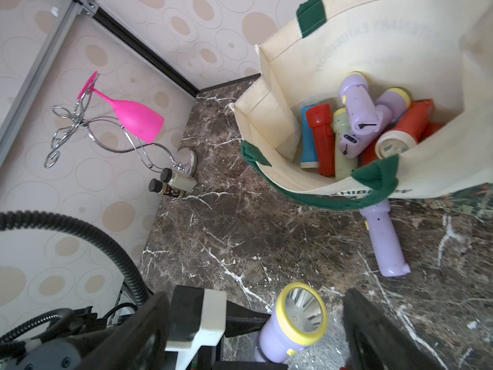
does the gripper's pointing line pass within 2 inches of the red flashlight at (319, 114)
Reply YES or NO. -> NO
